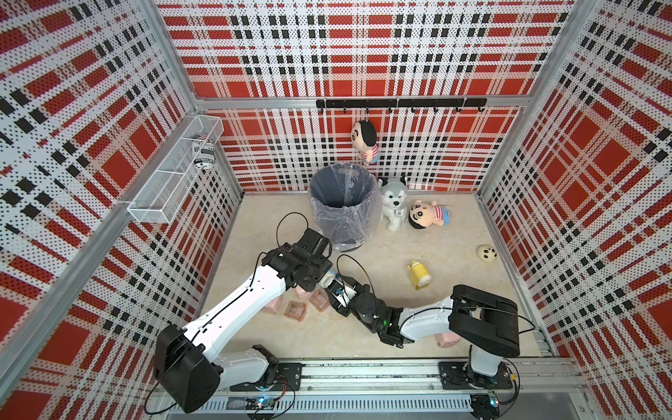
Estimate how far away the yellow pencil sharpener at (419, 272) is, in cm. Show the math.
Real size ≈ 8.9 cm
Edges: (415, 259), (423, 285)
Size in the image = √((423 - 415)² + (285 - 259)²) = 27 px
Focal length ≈ 260 px
Distance from the camera = focal length × real size / size in the image = 260 × 8.9 / 27 = 85.7 cm
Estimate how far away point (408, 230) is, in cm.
109.9
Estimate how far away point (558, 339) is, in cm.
84.1
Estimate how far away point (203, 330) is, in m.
0.42
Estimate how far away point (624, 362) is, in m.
0.63
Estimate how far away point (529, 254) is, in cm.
96.8
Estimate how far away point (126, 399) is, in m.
0.64
